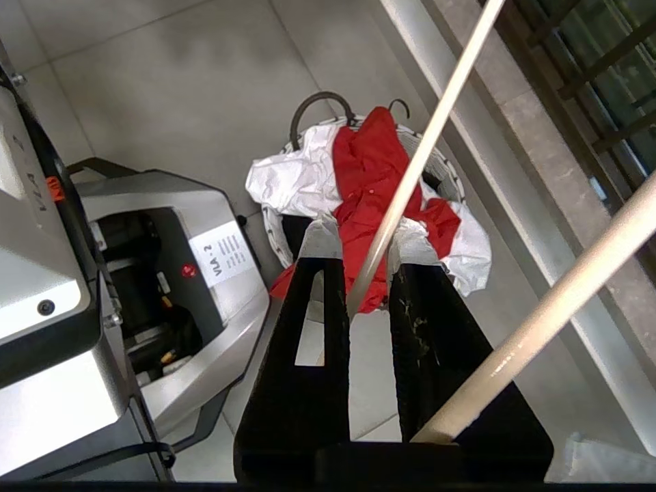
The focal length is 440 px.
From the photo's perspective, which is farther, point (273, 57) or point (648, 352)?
point (273, 57)

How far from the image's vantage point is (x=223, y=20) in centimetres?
120.6

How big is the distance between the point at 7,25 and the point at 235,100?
65.5cm

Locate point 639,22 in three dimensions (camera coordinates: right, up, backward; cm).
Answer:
(50.7, 36.3, -72.1)

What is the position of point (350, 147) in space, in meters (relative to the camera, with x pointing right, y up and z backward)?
(0.041, 0.176, -0.805)

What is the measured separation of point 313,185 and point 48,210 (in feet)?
1.72

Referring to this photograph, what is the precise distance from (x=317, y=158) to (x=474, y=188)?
0.54 metres

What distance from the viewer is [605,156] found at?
2.862ft

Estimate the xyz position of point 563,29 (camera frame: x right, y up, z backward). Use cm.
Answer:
(45.5, 41.9, -85.7)

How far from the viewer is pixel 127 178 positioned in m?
0.88

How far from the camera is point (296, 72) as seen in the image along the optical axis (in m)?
1.19

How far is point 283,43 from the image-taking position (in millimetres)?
1200

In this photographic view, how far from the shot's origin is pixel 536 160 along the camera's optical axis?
91.4cm

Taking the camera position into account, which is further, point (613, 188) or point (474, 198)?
point (474, 198)

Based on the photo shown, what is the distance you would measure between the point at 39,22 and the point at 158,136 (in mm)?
475

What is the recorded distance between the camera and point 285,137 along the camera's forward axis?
3.791 ft

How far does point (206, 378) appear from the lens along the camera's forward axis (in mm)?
814

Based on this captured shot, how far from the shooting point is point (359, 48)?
3.952ft

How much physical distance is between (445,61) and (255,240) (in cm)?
62.4

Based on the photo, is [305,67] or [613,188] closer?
[613,188]

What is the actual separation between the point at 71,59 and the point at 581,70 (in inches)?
48.37
